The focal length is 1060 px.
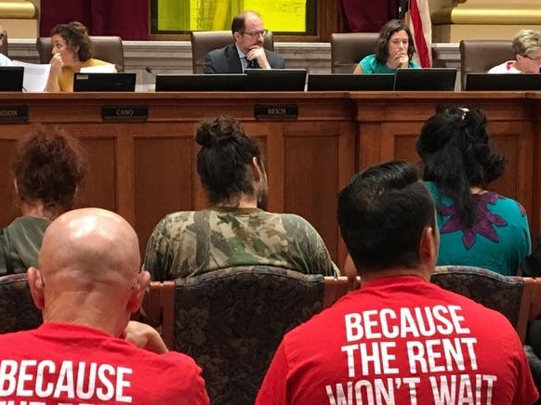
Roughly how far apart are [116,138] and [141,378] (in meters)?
3.08

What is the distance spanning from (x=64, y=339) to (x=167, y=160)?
10.0 ft

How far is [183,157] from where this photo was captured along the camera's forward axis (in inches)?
184

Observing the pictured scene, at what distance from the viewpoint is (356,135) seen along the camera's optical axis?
4816mm

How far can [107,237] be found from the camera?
5.63ft

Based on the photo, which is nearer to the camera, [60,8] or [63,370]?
[63,370]

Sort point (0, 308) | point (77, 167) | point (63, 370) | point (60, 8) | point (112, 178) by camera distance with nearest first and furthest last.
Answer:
1. point (63, 370)
2. point (0, 308)
3. point (77, 167)
4. point (112, 178)
5. point (60, 8)

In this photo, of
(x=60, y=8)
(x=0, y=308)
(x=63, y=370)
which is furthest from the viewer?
(x=60, y=8)

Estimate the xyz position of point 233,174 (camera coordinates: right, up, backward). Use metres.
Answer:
(-0.11, 0.08, -3.06)

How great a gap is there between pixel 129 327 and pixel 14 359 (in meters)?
0.40

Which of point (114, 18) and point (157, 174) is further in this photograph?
point (114, 18)

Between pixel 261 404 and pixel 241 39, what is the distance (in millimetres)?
4856

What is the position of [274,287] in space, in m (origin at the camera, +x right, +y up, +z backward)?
(0.01, -0.20, -2.51)

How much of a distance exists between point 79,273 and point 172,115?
3050 millimetres

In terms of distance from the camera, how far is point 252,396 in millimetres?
2643

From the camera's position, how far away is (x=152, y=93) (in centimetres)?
464

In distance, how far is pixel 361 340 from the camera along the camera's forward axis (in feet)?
5.77

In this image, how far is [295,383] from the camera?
1.75 metres

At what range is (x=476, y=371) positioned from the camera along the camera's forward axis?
5.74 ft

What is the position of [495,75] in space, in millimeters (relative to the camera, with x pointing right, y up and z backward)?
(1078, 607, -5061)

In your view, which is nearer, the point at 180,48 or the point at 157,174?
the point at 157,174

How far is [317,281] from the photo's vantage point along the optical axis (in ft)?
8.27

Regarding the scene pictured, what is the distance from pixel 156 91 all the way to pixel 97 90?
0.88 feet
